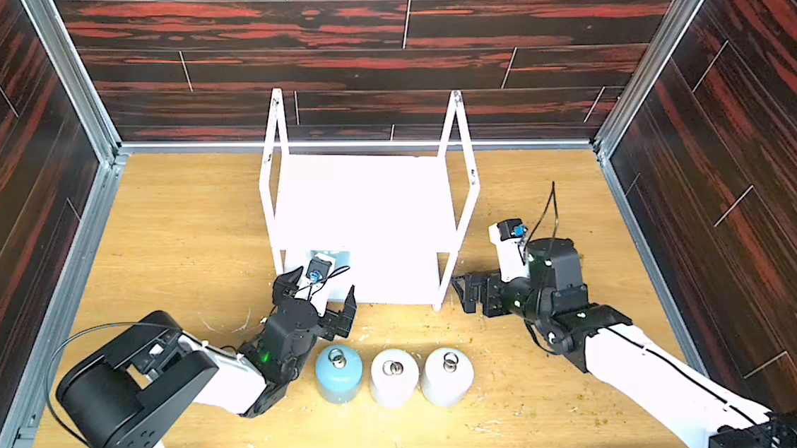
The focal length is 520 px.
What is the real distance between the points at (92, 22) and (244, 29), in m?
0.295
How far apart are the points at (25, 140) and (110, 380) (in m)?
0.635
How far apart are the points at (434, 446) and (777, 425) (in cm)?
48.0
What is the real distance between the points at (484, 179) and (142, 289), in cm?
75.7
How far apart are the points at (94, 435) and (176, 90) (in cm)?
82.0
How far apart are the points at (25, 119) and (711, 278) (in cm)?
126.0
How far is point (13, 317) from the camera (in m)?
0.905
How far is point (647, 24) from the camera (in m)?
1.003
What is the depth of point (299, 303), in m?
0.727
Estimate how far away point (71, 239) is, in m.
1.112
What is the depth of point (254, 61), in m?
1.070
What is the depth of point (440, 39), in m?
1.017
